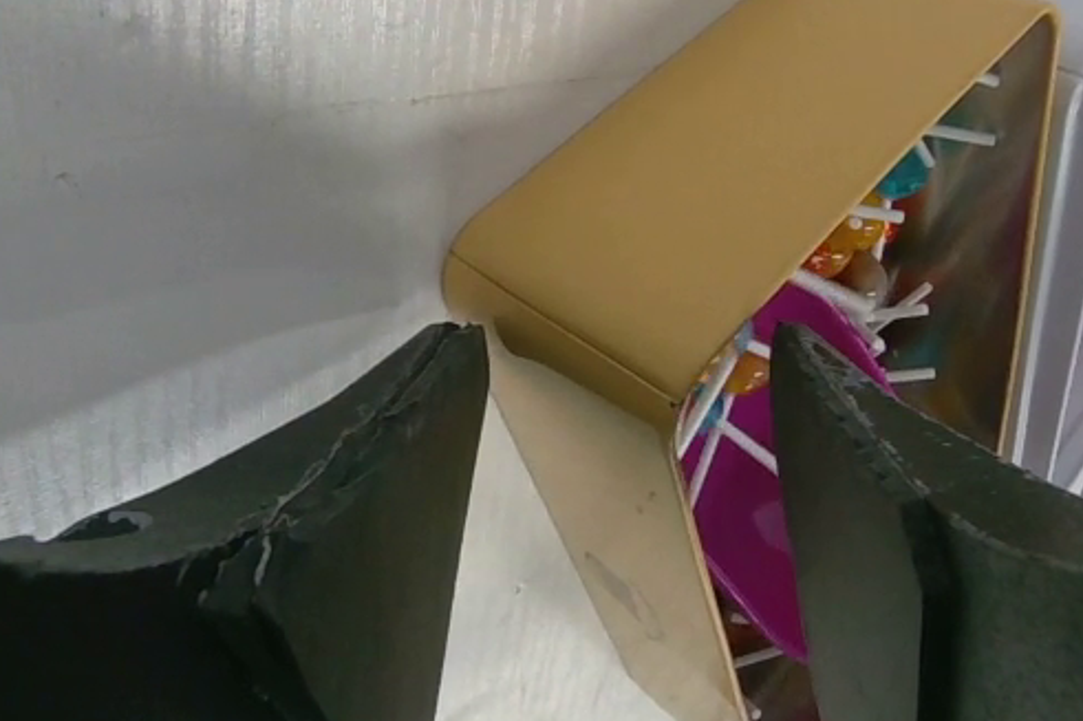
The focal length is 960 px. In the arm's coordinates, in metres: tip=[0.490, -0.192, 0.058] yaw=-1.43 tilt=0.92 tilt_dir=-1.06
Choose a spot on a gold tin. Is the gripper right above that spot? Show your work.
Gold tin: pixel (744, 128)
Spot straight below the gripper: (496, 273)
Error right in the image ~ 0.032 m
Error up in the image ~ 0.025 m
Image right, in the arm's axes = (cos(yaw), sin(yaw)) = (cos(-1.43), sin(-1.43)) = (0.140, -0.990)
Image up, in the arm's axes = (-sin(yaw), cos(yaw)) = (0.990, 0.140)
Move = error right * image right + error up * image up = 0.032 * (0.140, -0.990) + 0.025 * (0.990, 0.140) = (0.029, -0.028) m
Target = tip + move = (0.490, -0.192) + (0.029, -0.028) = (0.519, -0.220) m
Distance to move = sqrt(0.029**2 + (-0.028)**2) = 0.040 m
Lined up (within 0.02 m)? 0.040 >= 0.02, so no
